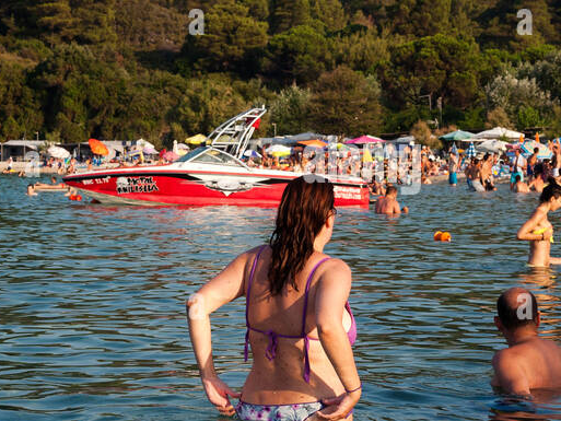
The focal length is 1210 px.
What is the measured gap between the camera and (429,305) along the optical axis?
49.3ft

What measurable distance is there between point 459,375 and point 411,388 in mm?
728

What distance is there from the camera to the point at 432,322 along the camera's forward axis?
13.5m

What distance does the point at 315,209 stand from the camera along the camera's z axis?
21.5 feet

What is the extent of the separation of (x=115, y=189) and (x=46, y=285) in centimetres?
2153

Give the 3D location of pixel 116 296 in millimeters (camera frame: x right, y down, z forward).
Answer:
(-2133, 1130, 16003)

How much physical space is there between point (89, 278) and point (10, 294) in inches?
85.6

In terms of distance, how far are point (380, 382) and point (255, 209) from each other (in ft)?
96.3

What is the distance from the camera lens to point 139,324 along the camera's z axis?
13.4 meters

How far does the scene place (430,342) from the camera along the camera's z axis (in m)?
12.0

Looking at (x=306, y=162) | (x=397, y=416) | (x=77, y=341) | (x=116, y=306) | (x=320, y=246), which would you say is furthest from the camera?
(x=306, y=162)

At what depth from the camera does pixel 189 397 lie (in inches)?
362

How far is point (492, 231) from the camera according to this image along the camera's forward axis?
28458 millimetres

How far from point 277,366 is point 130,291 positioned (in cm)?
970

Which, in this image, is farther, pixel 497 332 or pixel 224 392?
pixel 497 332

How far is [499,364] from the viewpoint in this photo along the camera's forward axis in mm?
9068

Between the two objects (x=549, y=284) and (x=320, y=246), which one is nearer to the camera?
(x=320, y=246)

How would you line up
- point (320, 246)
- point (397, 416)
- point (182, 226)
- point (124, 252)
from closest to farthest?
point (320, 246), point (397, 416), point (124, 252), point (182, 226)

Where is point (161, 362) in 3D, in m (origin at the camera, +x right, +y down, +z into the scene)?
(-1.05, 1.35, 10.84)

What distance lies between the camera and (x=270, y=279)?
6.74 m

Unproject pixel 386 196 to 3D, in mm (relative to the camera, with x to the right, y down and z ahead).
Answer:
(3138, -419, 35685)

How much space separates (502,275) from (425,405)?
9909 mm

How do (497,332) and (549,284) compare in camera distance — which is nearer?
(497,332)
